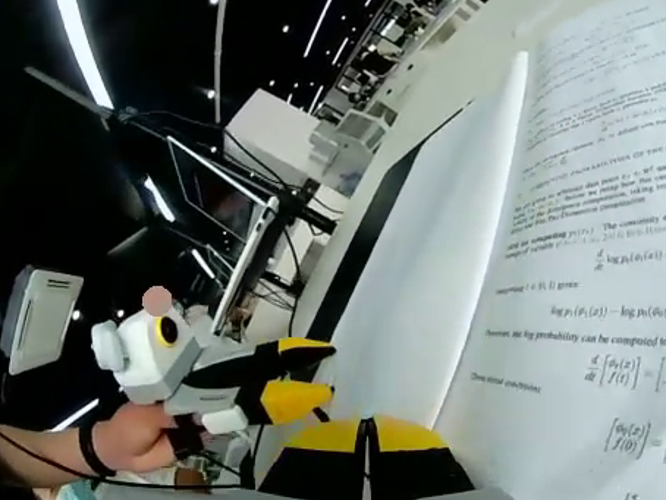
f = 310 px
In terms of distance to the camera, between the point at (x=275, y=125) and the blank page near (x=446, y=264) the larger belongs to the point at (x=275, y=125).
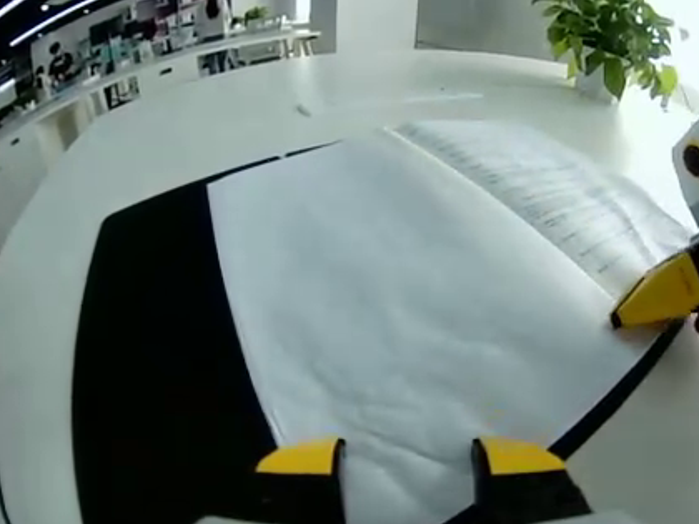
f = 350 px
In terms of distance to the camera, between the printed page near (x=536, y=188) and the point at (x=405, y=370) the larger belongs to the printed page near (x=536, y=188).
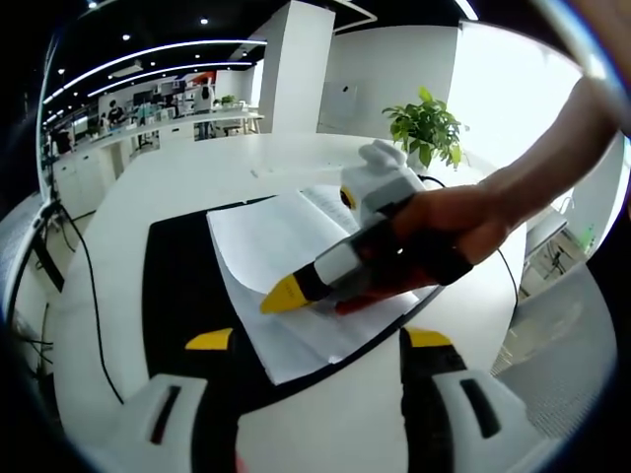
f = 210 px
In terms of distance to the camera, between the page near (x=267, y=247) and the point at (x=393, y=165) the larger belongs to the page near (x=267, y=247).
